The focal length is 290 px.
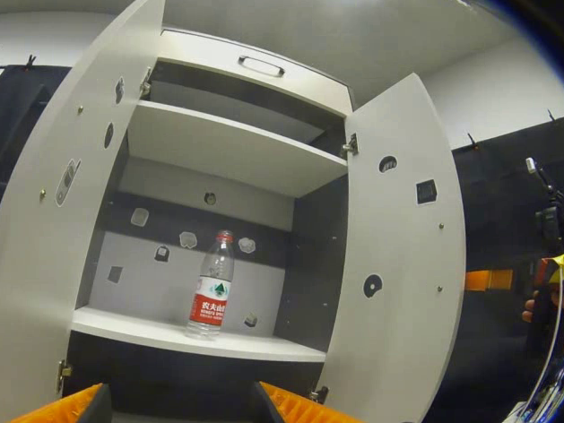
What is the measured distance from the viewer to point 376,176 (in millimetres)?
540

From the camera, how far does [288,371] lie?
1.803 ft

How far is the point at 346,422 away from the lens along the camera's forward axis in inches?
3.53

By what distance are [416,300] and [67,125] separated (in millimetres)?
476

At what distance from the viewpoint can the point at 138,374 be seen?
50.2 cm

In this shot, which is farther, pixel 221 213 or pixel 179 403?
pixel 221 213

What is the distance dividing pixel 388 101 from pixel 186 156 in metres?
0.494

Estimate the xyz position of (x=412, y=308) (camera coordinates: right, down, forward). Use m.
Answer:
(0.202, 0.143, 0.367)

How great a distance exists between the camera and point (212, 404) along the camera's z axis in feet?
1.659

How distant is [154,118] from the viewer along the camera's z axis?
0.512 metres

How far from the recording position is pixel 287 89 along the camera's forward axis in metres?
0.606

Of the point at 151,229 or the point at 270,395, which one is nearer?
the point at 270,395

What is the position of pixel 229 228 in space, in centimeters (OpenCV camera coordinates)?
(-13.7, 5.1, 73.5)

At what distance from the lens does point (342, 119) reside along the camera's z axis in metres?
0.689

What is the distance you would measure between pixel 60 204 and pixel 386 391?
1.620ft

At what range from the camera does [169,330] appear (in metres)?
0.464

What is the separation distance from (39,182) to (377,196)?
51.1 centimetres

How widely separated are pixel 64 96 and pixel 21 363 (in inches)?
10.76

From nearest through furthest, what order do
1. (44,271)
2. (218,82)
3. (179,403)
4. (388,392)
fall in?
(44,271) → (388,392) → (179,403) → (218,82)

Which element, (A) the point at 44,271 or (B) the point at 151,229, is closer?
(A) the point at 44,271

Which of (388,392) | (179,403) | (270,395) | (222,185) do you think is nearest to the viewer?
(270,395)

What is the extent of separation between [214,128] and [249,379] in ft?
2.230

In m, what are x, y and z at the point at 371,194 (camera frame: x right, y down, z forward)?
(0.176, -0.041, 0.537)
